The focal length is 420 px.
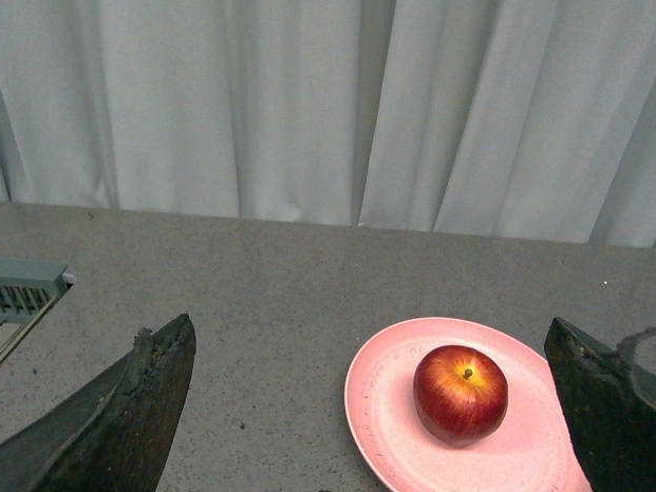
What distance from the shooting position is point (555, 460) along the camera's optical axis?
36.8cm

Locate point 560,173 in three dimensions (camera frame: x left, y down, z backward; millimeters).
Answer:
(-361, -113, -654)

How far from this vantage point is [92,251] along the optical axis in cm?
61.0

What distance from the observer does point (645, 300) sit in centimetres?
60.0

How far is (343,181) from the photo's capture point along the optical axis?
674 mm

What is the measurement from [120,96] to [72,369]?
397 mm

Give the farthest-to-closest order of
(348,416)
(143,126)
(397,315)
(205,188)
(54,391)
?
(205,188), (143,126), (397,315), (54,391), (348,416)

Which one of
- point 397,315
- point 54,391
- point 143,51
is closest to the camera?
point 54,391

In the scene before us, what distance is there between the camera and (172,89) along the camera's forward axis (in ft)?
1.996

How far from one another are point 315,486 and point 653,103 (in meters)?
0.690

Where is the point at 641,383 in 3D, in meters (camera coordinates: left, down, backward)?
(-0.056, 0.025, -0.074)

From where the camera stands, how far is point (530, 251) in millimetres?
692

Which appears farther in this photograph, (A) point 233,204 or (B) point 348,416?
(A) point 233,204

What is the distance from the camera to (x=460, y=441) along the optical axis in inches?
13.83

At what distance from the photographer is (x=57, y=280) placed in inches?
21.75

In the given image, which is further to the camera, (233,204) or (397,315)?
(233,204)

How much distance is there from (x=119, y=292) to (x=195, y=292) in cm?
9.6

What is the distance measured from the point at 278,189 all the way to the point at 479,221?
33.5 cm

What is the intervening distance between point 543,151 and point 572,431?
0.640 meters

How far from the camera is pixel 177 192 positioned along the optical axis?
2.294 feet

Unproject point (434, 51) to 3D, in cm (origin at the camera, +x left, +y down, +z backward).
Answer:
(-14.3, -26.1, -56.7)

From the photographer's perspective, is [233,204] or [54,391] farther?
[233,204]

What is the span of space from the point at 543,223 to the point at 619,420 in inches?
27.65
